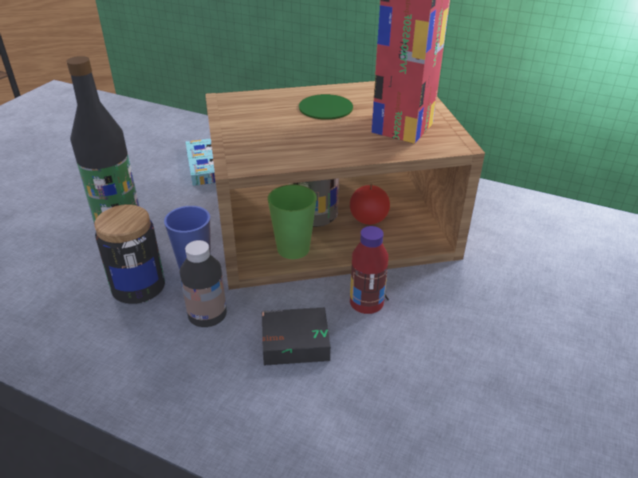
(1) The box at (295, 336) — depth? Measure in cm.
Solution: 77.1 centimetres
(2) Measure how far the cup at (292, 221) and the coaster at (325, 107) are from each other. Measure in cm.
Solution: 20.3 centimetres
(3) Find the depth of the cup at (292, 221). Measure in cm.
Solution: 86.0 centimetres
(4) Need depth of the coaster at (325, 107) from the camera. Measure in cm.
Solution: 92.9 centimetres
(5) Say the depth of the bottle at (202, 286). Measure in cm.
Solution: 77.5 centimetres
